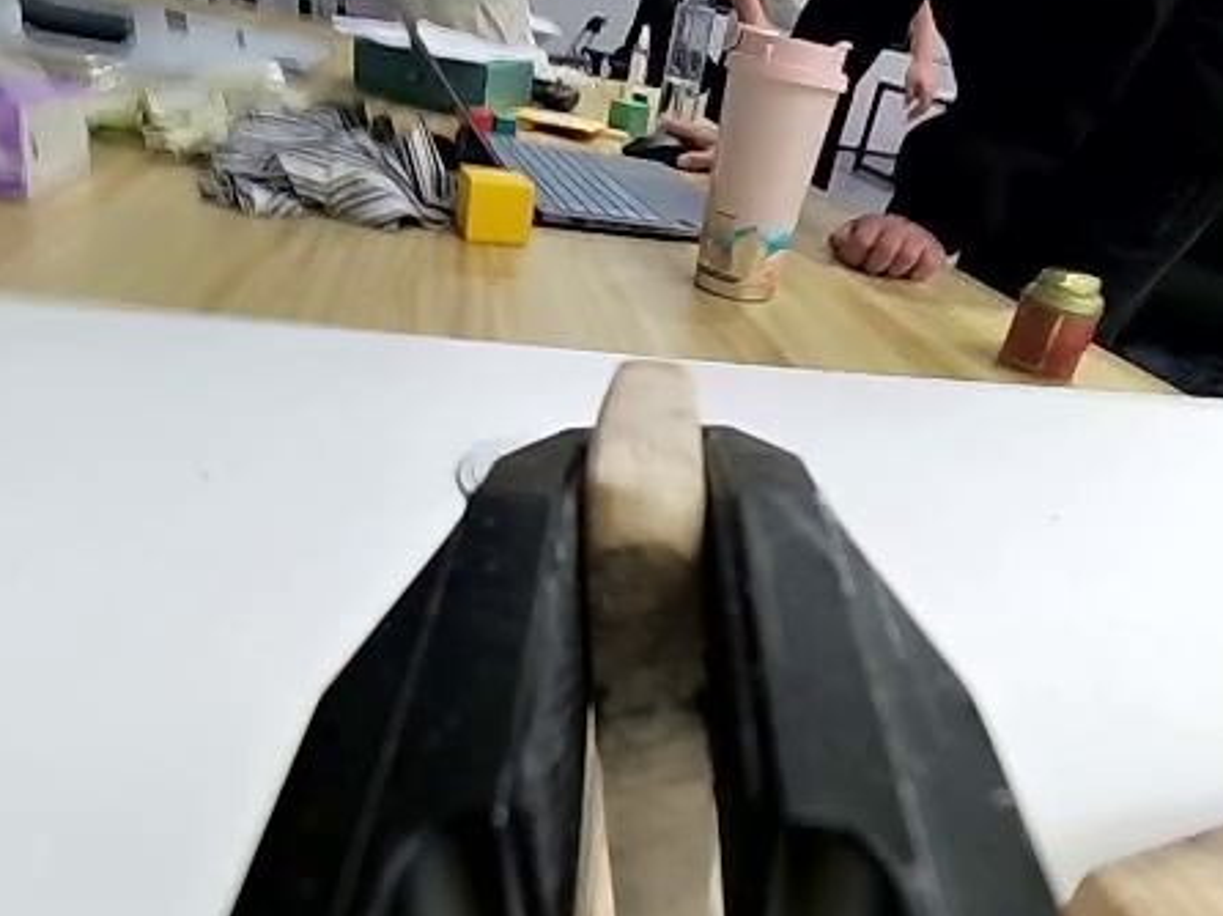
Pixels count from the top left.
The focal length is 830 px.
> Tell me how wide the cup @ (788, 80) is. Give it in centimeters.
6.5
